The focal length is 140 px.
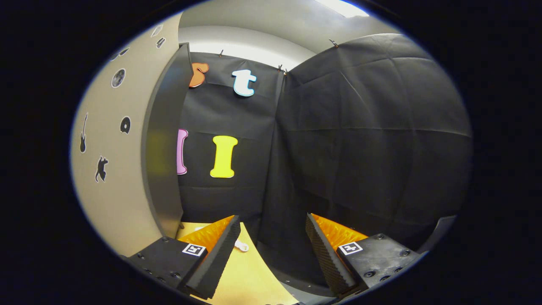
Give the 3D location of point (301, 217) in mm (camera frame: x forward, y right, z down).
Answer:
(627, 161, 363)

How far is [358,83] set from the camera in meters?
0.399

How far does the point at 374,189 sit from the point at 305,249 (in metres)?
0.526

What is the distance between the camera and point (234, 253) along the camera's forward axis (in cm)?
40.3

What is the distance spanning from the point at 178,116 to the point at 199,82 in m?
0.384

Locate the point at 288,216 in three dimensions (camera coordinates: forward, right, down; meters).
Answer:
(0.715, 0.104, 0.402)

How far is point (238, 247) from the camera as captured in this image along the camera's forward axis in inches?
16.65

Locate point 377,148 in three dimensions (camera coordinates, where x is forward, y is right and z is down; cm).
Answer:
(35.8, 35.9, -2.6)

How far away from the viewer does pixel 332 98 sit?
1.705ft

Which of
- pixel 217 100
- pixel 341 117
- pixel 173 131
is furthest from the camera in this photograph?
pixel 217 100

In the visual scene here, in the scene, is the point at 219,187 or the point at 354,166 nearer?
the point at 354,166

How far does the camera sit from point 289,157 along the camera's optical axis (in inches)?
29.30

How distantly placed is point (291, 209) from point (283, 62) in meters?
1.331

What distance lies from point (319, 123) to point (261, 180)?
547 millimetres

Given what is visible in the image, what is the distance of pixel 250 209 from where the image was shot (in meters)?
0.884

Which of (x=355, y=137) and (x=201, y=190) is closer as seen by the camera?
(x=355, y=137)

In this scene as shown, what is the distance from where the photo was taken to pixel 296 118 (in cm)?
71.1

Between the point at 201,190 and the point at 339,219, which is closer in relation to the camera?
the point at 339,219

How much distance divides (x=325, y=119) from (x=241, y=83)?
0.585 meters

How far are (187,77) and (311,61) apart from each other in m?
0.704

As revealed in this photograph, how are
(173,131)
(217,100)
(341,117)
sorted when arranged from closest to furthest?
1. (173,131)
2. (341,117)
3. (217,100)

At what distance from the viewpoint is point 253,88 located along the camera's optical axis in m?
0.792

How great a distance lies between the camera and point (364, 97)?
1.272 feet
